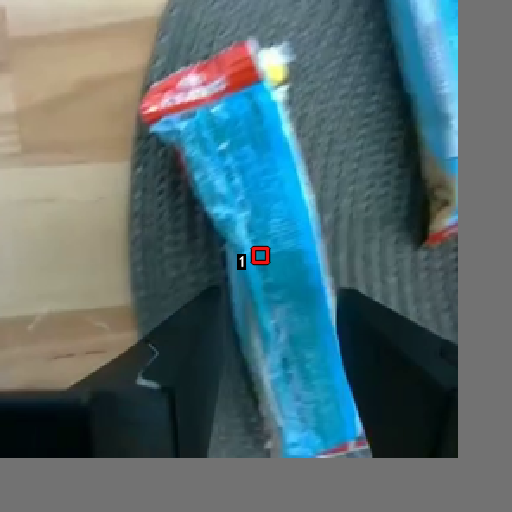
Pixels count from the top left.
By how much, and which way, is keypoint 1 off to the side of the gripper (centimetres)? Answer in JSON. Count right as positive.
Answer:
{"right_cm": -0.6}
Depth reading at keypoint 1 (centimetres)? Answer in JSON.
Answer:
{"answer_cm": 11.0}
